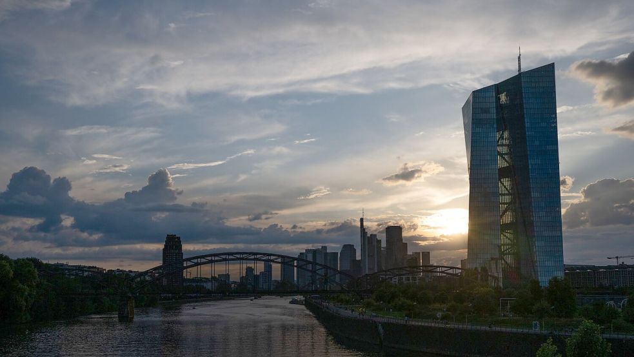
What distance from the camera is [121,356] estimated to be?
79812 millimetres

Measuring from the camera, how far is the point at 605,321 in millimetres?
71250

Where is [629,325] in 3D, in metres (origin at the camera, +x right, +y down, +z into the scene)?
(32.52, 15.29, 64.38)

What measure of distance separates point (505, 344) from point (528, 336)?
325 centimetres

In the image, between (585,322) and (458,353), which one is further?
(458,353)

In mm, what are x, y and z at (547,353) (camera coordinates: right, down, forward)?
(13642, 10355, 36688)

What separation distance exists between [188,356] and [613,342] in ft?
163

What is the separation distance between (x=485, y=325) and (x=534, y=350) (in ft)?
57.1

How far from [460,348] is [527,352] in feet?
34.8

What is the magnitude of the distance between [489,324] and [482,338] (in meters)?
4.39

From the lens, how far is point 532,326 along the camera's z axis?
72125 mm

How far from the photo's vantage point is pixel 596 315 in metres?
76.2

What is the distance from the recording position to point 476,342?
229ft

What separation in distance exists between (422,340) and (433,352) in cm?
303

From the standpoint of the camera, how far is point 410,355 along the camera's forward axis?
77.1 meters

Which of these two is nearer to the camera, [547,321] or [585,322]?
[585,322]

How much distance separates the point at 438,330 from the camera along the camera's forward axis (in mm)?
77062

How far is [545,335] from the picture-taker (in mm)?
61812

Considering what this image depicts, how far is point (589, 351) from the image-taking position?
40.9m

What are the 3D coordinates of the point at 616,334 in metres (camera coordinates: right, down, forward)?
(29.16, 15.15, 60.34)
